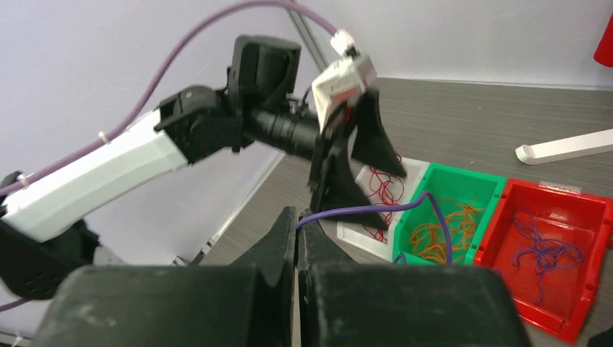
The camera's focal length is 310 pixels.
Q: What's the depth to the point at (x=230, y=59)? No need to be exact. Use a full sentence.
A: From where the picture was taken, the point at (x=230, y=59) is about 810 mm away.
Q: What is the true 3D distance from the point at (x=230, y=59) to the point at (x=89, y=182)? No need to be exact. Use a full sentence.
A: distance from the point at (x=230, y=59) to the point at (x=89, y=182) is roughly 583 mm
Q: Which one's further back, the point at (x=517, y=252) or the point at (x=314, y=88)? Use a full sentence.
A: In this photo, of the point at (x=517, y=252) and the point at (x=314, y=88), the more distant one is the point at (x=517, y=252).
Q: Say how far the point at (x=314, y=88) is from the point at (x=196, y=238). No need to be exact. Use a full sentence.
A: The segment joining the point at (x=314, y=88) and the point at (x=196, y=238) has a length of 722 mm.
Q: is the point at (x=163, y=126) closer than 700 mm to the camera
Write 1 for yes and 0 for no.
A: 1
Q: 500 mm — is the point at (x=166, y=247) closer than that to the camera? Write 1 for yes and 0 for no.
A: 0
